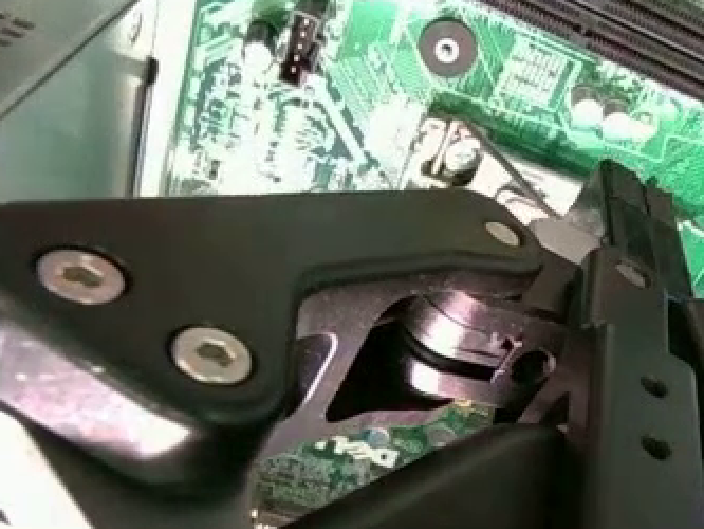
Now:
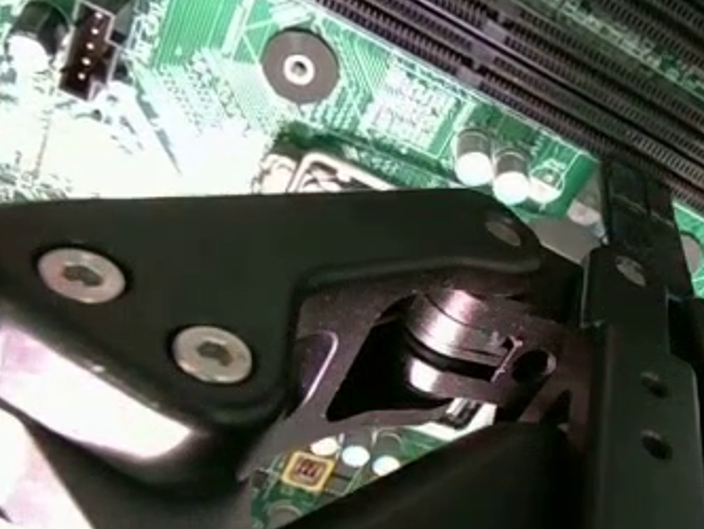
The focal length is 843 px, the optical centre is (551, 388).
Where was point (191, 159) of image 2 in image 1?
[366, 130]
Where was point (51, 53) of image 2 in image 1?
[273, 54]
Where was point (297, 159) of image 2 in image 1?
[447, 122]
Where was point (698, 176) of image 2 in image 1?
out of view
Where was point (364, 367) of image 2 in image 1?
on the gripper
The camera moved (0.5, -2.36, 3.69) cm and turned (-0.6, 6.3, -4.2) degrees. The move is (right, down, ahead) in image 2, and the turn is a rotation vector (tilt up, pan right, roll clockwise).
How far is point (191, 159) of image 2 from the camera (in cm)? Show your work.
Match in image 1: (366, 130)
Lens distortion: small
Without the rotation = (366, 130) rotated by (0.6, -6.3, 4.2) degrees = (286, 96)
Parallax in x = 286 - 191 = 95 px
Pixels from centre = 286 - 551 = -265 px
Depth = (focal length · move right - pixels from centre · move ahead) / parallax = (843 · 0.5 - (-265) · 3.69) / 95 = (421.5 - (-977.85)) / 95 = 1399.35 / 95 = 14.7 cm
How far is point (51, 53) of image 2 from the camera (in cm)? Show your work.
Match in image 1: (273, 54)
Lens distortion: too large to triangulate
Depth by eye ≈ 12.2 cm
